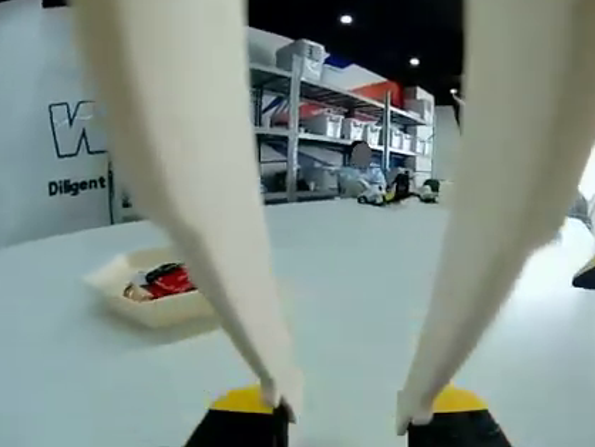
Is distance camera to the surface at 449,81 smaller than 300 cm? -> Nope
Range to the surface at 135,316? Tell me briefly. -> 21.9 cm or so.
farther from camera: the surface at 101,328 or the surface at 447,7? Answer in a sentence. -> The surface at 447,7 is deeper.
Which is the more distant of the surface at 350,426 and the surface at 178,306? Tell me briefly. -> Looks like the surface at 178,306.
Tell me how far into the scene the surface at 356,204 sits, measured from the camera. Tell me briefly. -> About 121.8 cm.
Any idea how far the surface at 178,306 is from the surface at 350,426? Tell me briefly. -> Straight line: 16.2 cm.
